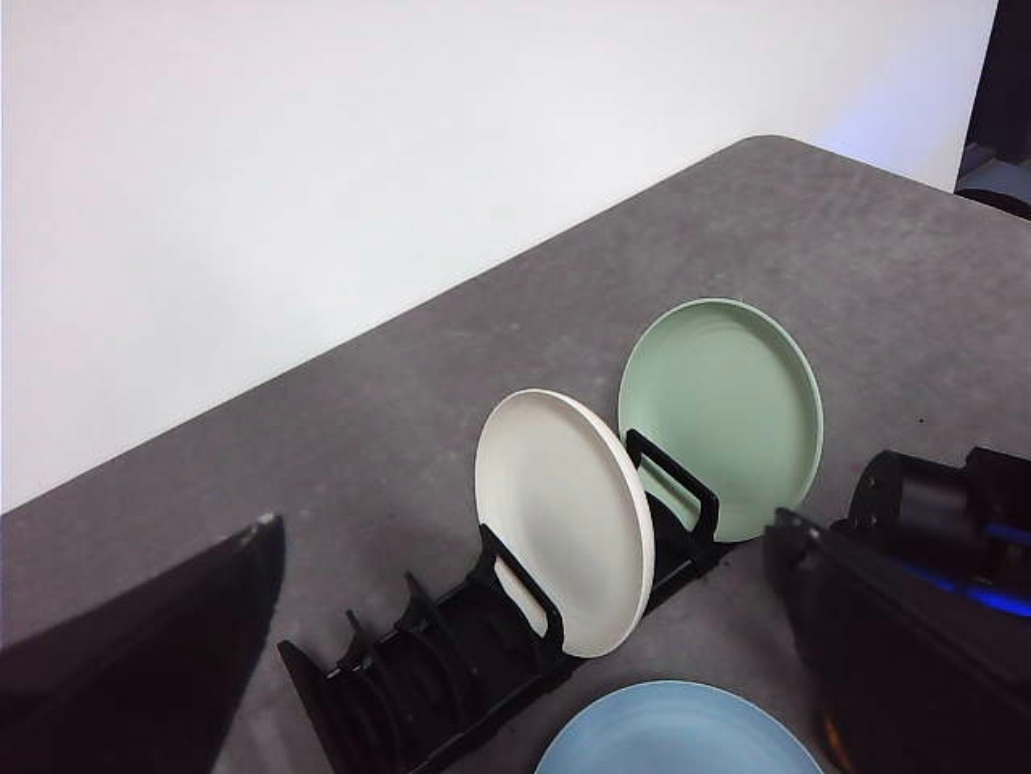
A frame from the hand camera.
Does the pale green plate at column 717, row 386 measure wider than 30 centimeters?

no

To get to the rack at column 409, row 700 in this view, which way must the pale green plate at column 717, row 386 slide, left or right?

left

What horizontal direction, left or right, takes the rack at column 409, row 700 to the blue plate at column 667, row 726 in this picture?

right

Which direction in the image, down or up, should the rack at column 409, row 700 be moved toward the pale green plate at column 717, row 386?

up

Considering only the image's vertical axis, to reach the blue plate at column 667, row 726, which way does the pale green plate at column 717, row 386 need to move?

down

